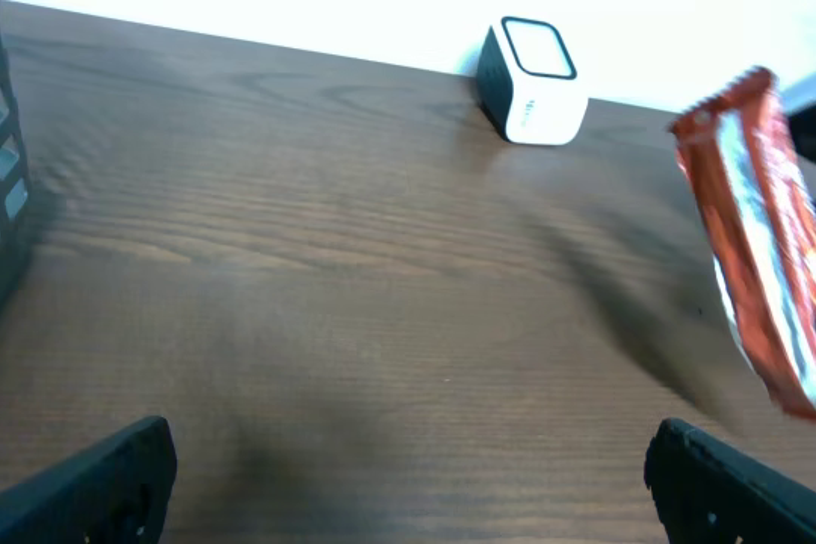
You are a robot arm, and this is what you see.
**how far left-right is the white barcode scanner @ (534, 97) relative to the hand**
Close to 4.7 inches to the right.

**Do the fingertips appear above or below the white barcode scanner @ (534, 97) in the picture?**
The fingertips appear below the white barcode scanner @ (534, 97) in the picture.

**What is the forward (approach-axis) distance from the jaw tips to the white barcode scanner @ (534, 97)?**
16.7 inches ahead.

